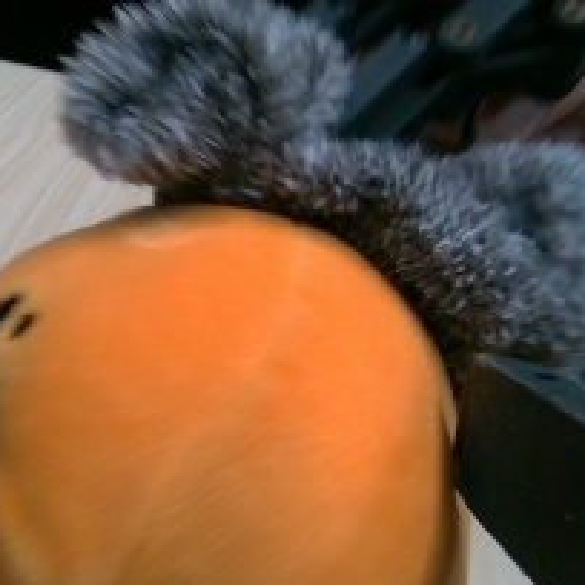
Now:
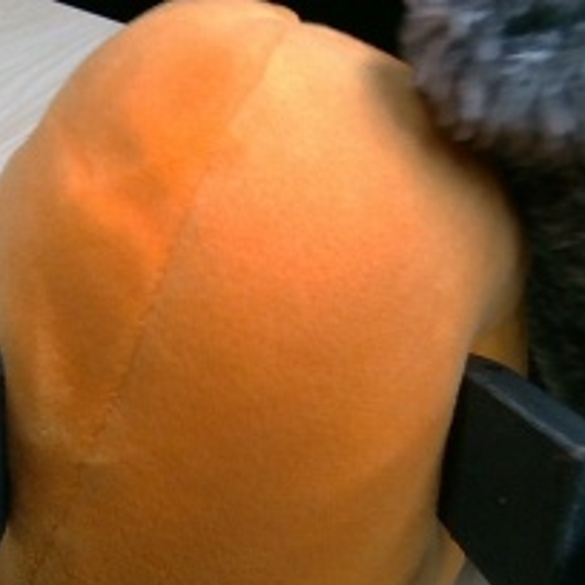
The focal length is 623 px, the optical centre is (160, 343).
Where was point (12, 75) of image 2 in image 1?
out of view
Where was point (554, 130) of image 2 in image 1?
moved
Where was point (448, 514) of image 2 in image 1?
on the gripper
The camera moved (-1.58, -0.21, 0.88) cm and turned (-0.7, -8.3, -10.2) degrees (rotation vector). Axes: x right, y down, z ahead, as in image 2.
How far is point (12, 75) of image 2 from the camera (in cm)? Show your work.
In image 1: out of view, so can't triangulate
Depth by eye ≈ 37.1 cm
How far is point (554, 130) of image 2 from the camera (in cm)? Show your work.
In image 1: it moved, so can't triangulate
Depth by eye ≈ 9.1 cm
